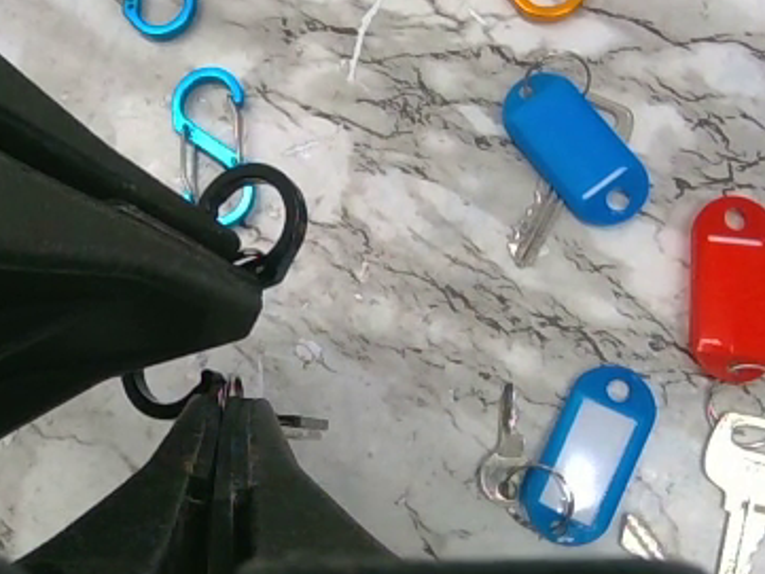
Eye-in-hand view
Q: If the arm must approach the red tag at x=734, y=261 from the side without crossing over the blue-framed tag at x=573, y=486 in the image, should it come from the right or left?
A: right
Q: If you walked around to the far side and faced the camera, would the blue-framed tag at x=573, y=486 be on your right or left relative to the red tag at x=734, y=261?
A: right
